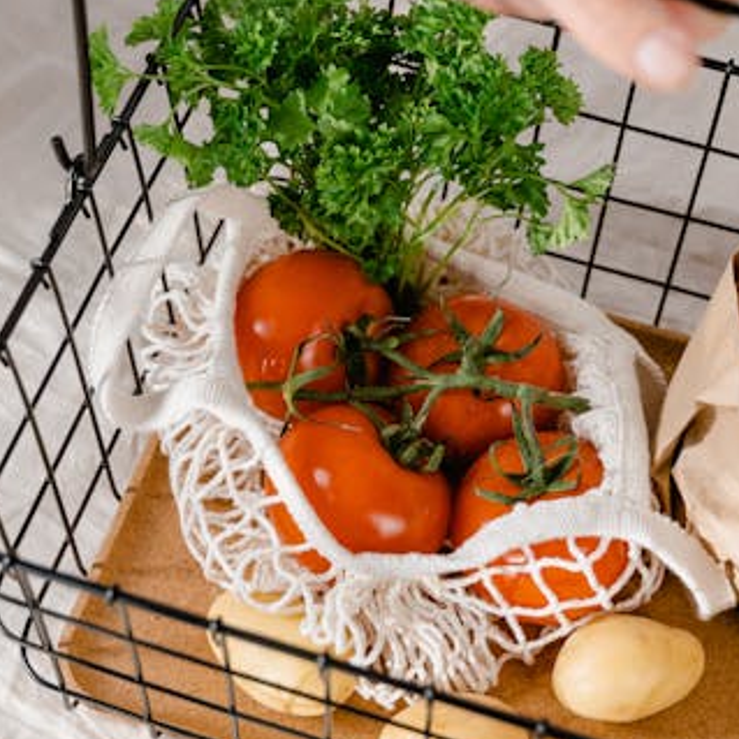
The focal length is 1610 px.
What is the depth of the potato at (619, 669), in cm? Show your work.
Edge pixels: (552, 669), (704, 669)
Real size ≈ 5.7 cm
Size in pixels = 704 - 552 = 152 px
Depth = focal length * real size / size in pixels = 1610 * 5.7 / 152 = 60.4 cm
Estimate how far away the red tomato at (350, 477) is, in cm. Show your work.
Edge pixels: (270, 503), (452, 503)
Real size ≈ 6.8 cm
Size in pixels = 452 - 270 = 182 px
Depth = focal length * real size / size in pixels = 1610 * 6.8 / 182 = 60.2 cm
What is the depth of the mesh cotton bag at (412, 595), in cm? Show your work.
Edge pixels: (101, 410), (727, 580)
Real size ≈ 24.7 cm
Size in pixels = sqrt((727 - 101)^2 + (580 - 410)^2) = 649 px
Depth = focal length * real size / size in pixels = 1610 * 24.7 / 649 = 61.3 cm
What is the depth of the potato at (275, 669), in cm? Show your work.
Edge pixels: (215, 598), (324, 715)
Real size ≈ 6.0 cm
Size in pixels = sqrt((324 - 215)^2 + (715 - 598)^2) = 160 px
Depth = focal length * real size / size in pixels = 1610 * 6.0 / 160 = 60.4 cm
